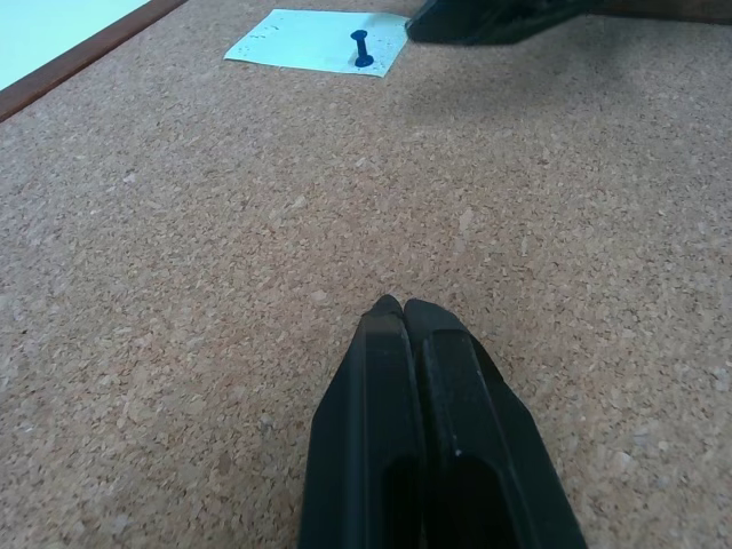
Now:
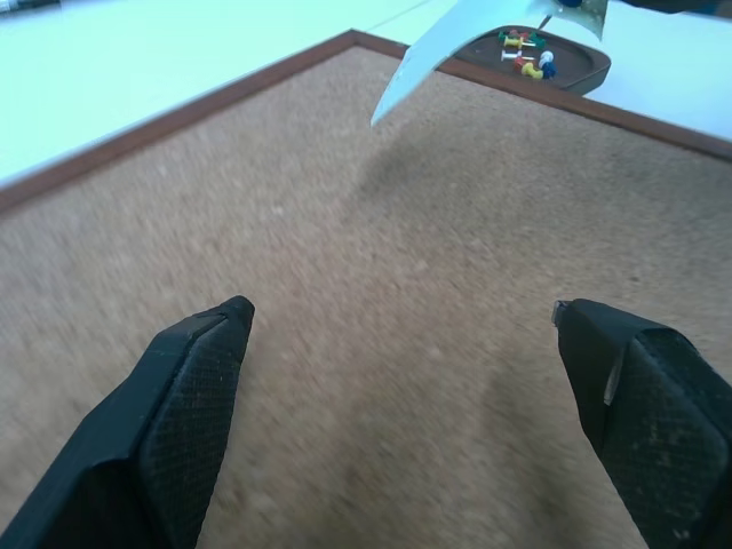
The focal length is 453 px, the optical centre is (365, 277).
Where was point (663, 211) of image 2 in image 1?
[569, 83]
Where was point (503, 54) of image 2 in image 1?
out of view
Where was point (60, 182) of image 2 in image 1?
out of view
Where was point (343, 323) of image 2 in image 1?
[211, 288]
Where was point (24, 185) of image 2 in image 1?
out of view
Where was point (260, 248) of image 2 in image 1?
[112, 226]
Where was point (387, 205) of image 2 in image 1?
[257, 144]
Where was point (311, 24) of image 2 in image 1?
out of view
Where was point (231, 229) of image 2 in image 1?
[78, 211]
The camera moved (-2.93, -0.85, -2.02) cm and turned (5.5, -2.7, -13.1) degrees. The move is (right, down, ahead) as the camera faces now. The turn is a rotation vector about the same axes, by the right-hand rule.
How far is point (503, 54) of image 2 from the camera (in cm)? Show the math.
Match in image 1: out of view, so can't triangulate
Depth ~ 30.1 cm
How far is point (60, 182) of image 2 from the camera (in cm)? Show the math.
Match in image 1: out of view, so can't triangulate
Depth ~ 18.6 cm
